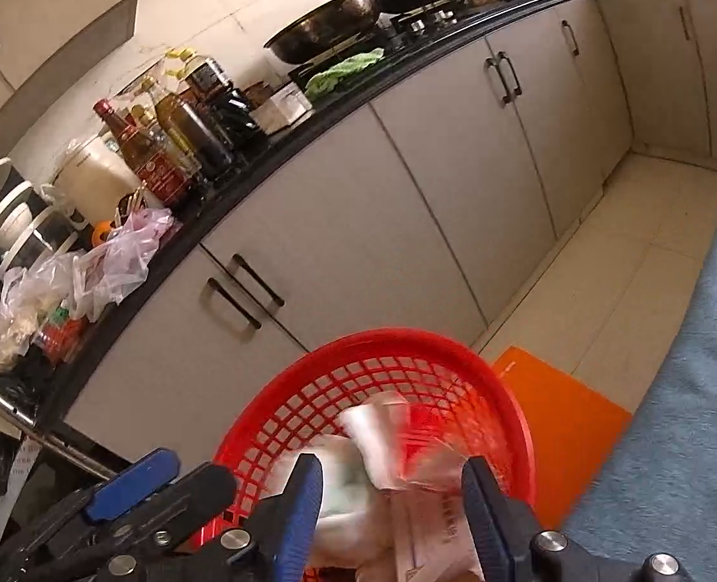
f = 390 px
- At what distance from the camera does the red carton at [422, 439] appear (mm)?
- 187 mm
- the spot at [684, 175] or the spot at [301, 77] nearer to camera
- the spot at [301, 77]
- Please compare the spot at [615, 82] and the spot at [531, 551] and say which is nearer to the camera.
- the spot at [531, 551]
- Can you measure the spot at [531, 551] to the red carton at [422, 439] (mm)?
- 126 mm
